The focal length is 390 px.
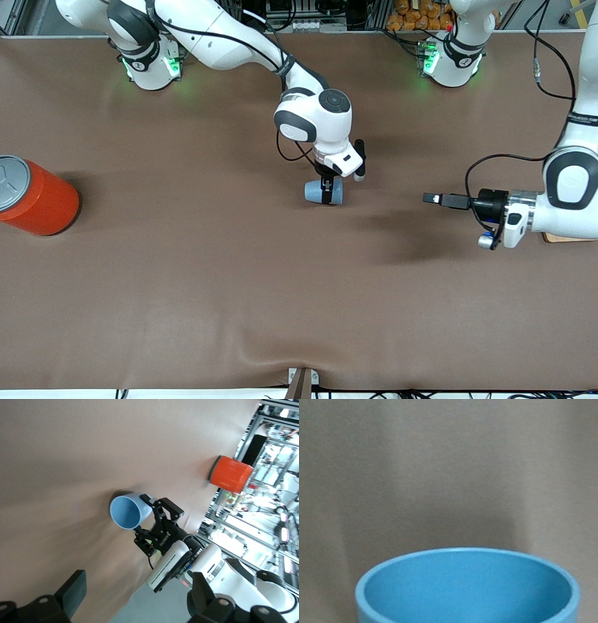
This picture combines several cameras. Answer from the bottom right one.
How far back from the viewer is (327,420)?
0.615 feet

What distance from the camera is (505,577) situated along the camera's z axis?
0.169 m

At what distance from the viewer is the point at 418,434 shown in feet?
0.617

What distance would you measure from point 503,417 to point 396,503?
66 mm

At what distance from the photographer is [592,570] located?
194mm

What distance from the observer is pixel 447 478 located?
0.188 m

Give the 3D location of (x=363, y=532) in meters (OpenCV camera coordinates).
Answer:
(-0.039, 0.010, 0.186)

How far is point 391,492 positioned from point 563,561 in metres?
0.092

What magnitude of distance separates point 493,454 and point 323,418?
0.259 ft

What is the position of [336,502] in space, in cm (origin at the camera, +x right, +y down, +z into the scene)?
(-5.0, -0.4, 18.6)

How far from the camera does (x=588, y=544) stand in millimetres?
193

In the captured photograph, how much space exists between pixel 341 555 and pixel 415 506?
4.1 cm

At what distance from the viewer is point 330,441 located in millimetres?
187

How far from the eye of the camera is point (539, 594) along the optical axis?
0.525 ft

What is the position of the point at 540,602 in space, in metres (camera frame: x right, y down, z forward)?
(0.039, 0.038, 0.159)

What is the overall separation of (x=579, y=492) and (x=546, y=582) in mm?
59

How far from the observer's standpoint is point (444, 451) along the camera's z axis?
7.42 inches
